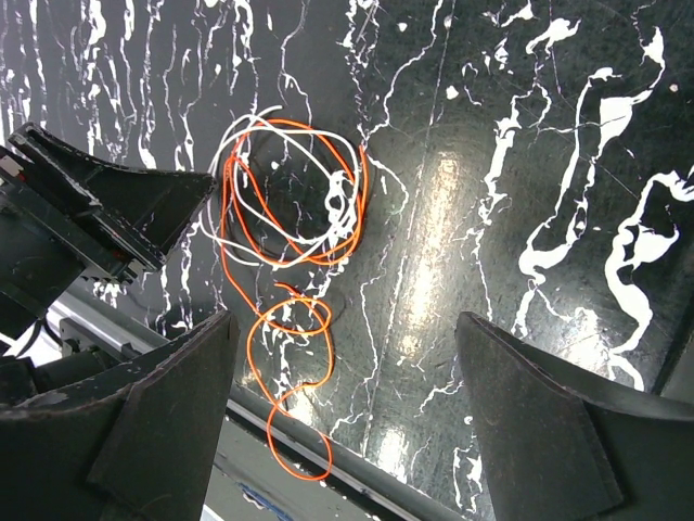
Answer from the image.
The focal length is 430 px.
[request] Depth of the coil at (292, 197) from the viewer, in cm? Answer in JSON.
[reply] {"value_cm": 30.4}
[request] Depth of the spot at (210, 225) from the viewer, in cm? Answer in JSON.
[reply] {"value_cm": 35.7}
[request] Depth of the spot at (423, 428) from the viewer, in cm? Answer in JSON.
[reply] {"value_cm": 28.0}
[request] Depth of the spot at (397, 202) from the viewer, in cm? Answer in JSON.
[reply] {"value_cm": 26.0}
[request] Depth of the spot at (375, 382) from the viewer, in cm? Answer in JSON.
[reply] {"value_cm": 29.5}
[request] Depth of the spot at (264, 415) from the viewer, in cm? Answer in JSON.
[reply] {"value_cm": 37.1}
